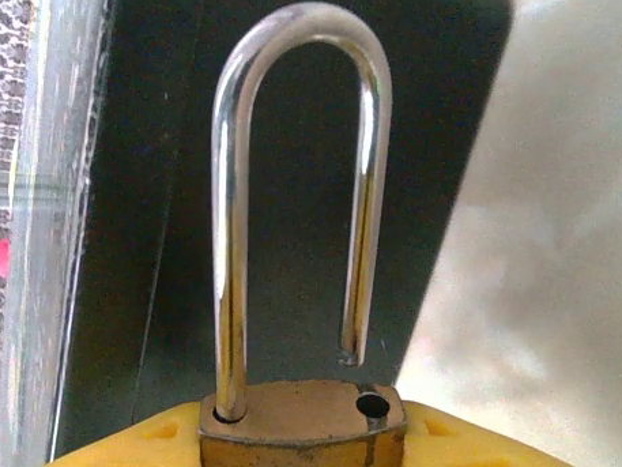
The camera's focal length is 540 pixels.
From the lens, the brass padlock at (301, 445) is about 3 in away.
From the lens, the Starry Night box at (447, 106) is about 5 in away.
From the lens, the point at (75, 358) is about 4 in away.
